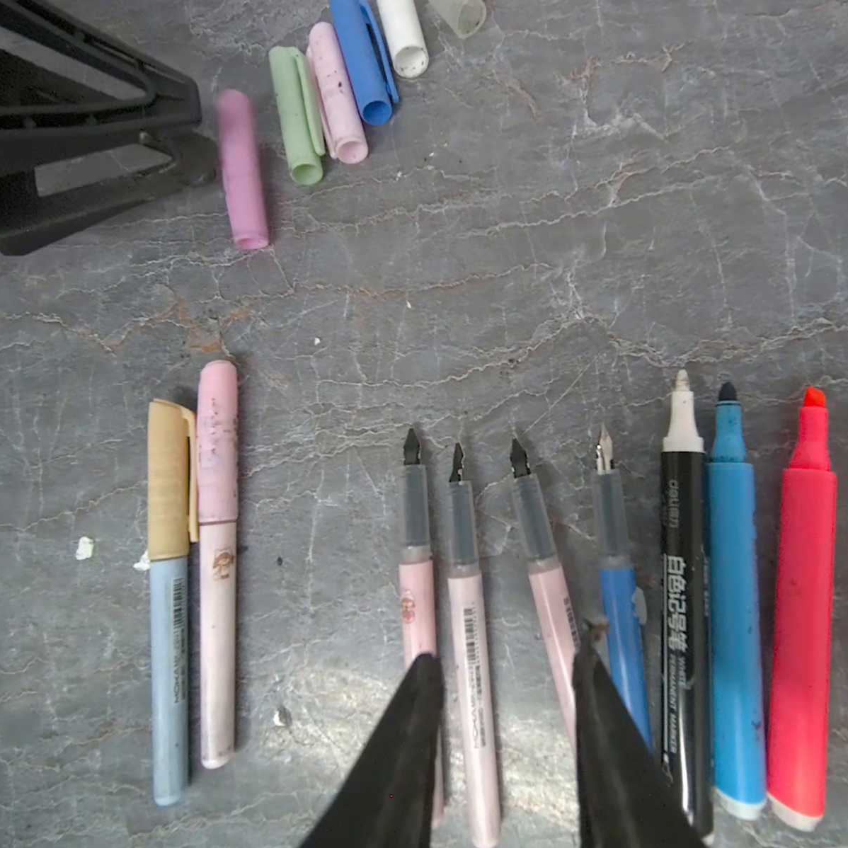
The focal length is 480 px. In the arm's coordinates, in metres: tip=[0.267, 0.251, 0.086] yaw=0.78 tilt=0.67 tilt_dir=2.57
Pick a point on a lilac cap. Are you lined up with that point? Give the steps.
Lilac cap: pixel (243, 168)
Going straight down, the gripper lands at: (533, 615)
Error right in the picture ≈ -0.120 m
Error up in the picture ≈ 0.162 m
Picture right, in the arm's axes = (cos(yaw), sin(yaw)) = (cos(0.78), sin(0.78)) = (0.711, 0.703)
Picture up, in the arm's axes = (-sin(yaw), cos(yaw)) = (-0.703, 0.711)
Move = error right × picture right + error up × picture up = -0.120 × (0.711, 0.703) + 0.162 × (-0.703, 0.711) = (-0.199, 0.031) m
Goal = tip + move = (0.267, 0.251) + (-0.199, 0.031) = (0.068, 0.282) m
Length of the move = √((-0.199)² + 0.031²) = 0.201 m
Lined up (within 0.02 m)? 0.201 ≥ 0.02, so no
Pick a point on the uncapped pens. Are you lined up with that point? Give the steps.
Uncapped pens: pixel (731, 588)
Going straight down, the gripper lands at: (533, 615)
Error right in the picture ≈ 0.061 m
Error up in the picture ≈ 0.010 m
Picture right, in the arm's axes = (cos(yaw), sin(yaw)) = (cos(0.78), sin(0.78)) = (0.711, 0.703)
Picture up, in the arm's axes = (-sin(yaw), cos(yaw)) = (-0.703, 0.711)
Move = error right × picture right + error up × picture up = 0.061 × (0.711, 0.703) + 0.010 × (-0.703, 0.711) = (0.036, 0.050) m
Goal = tip + move = (0.267, 0.251) + (0.036, 0.050) = (0.303, 0.301) m
Length of the move = √(0.036² + 0.050²) = 0.062 m
Lined up (within 0.02 m)? 0.062 ≥ 0.02, so no
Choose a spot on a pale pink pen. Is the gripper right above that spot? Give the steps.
Pale pink pen: pixel (471, 646)
Going straight down, the gripper lands at: (533, 615)
Error right in the picture ≈ -0.020 m
Error up in the picture ≈ -0.011 m
Picture right, in the arm's axes = (cos(yaw), sin(yaw)) = (cos(0.78), sin(0.78)) = (0.711, 0.703)
Picture up, in the arm's axes = (-sin(yaw), cos(yaw)) = (-0.703, 0.711)
Move = error right × picture right + error up × picture up = -0.020 × (0.711, 0.703) + (-0.011) × (-0.703, 0.711) = (-0.006, -0.022) m
Goal = tip + move = (0.267, 0.251) + (-0.006, -0.022) = (0.261, 0.229) m
Length of the move = √((-0.006)² + (-0.022)²) = 0.023 m
Lined up (within 0.02 m)? 0.023 ≥ 0.02, so no
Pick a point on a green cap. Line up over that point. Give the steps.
Green cap: pixel (296, 117)
Going straight down, the gripper lands at: (533, 615)
Error right in the picture ≈ -0.096 m
Error up in the picture ≈ 0.179 m
Picture right, in the arm's axes = (cos(yaw), sin(yaw)) = (cos(0.78), sin(0.78)) = (0.711, 0.703)
Picture up, in the arm's axes = (-sin(yaw), cos(yaw)) = (-0.703, 0.711)
Move = error right × picture right + error up × picture up = -0.096 × (0.711, 0.703) + 0.179 × (-0.703, 0.711) = (-0.194, 0.060) m
Goal = tip + move = (0.267, 0.251) + (-0.194, 0.060) = (0.073, 0.311) m
Length of the move = √((-0.194)² + 0.060²) = 0.203 m
Already lined up (within 0.02 m)? 0.203 ≥ 0.02, so no
